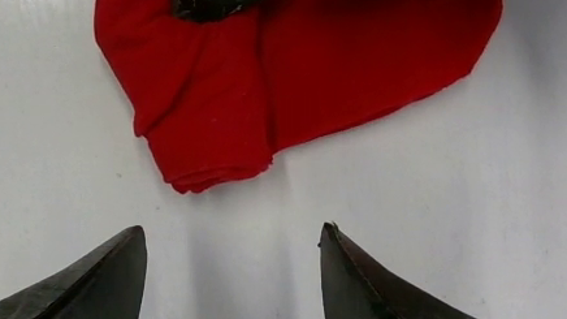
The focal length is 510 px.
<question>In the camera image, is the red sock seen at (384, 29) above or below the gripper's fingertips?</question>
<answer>above</answer>
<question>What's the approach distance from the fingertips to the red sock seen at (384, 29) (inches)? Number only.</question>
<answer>3.0</answer>
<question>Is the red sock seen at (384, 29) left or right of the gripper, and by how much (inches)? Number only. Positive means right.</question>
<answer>2.1</answer>
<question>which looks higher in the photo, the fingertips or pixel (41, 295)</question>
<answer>the fingertips</answer>
